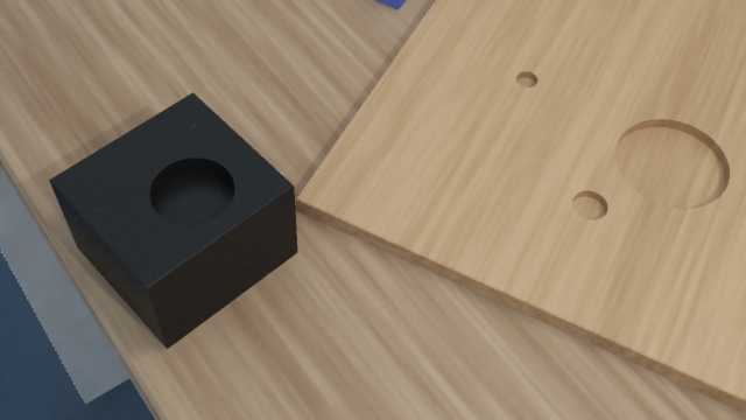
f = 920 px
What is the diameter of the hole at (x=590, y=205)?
approx. 1.4 centimeters
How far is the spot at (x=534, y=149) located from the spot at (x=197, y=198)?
approx. 14.1 centimeters
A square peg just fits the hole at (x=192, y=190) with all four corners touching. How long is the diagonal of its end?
approx. 2.9 centimeters
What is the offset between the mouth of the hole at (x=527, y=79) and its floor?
approx. 0.4 centimeters
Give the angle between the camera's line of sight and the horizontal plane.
approx. 55°
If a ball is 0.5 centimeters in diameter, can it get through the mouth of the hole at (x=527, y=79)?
yes
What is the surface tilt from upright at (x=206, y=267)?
approx. 0°
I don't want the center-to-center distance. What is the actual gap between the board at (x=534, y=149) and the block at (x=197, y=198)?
approx. 1.2 centimeters
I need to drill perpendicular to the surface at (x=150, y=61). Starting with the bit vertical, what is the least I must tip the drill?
approx. 0°
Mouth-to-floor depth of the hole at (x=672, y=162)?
approx. 0.5 centimeters
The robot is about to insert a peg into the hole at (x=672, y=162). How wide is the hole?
approx. 4.7 centimeters
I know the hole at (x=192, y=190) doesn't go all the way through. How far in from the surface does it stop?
approx. 0.9 centimeters
